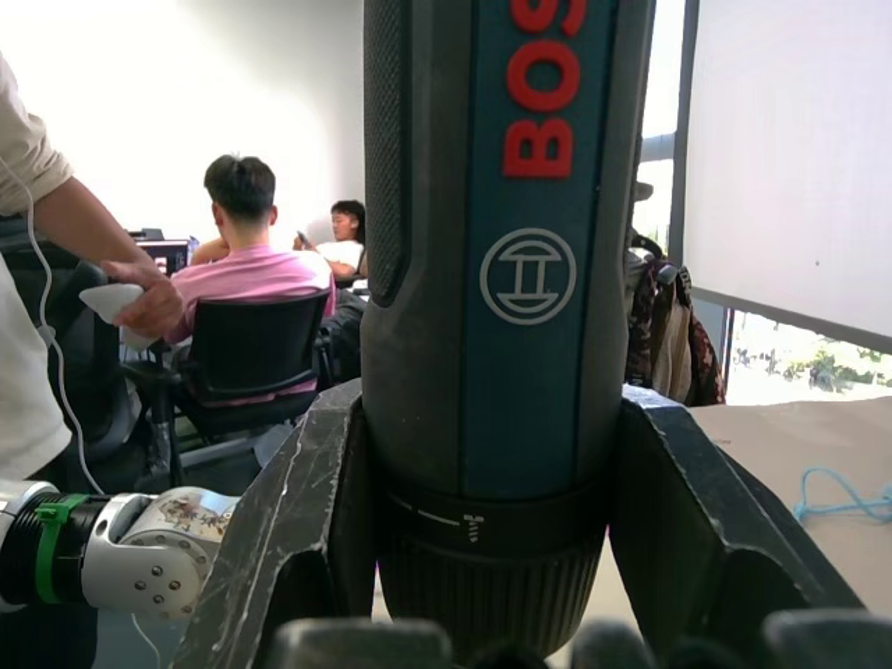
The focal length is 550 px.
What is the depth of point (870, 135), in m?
0.896
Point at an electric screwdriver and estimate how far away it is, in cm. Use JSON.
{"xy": [503, 103], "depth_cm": 5.8}
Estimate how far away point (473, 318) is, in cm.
6.4
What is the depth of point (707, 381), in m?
1.002
